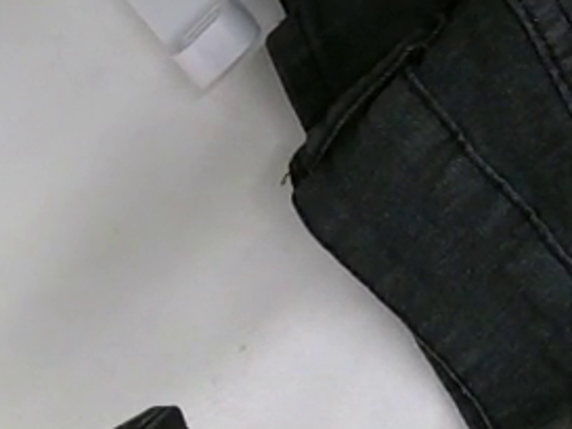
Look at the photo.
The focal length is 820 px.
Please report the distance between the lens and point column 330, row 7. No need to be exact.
About 28 cm from the camera.

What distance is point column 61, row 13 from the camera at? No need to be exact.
Estimated at 36 cm.

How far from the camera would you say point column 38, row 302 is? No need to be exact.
It's 35 cm away.

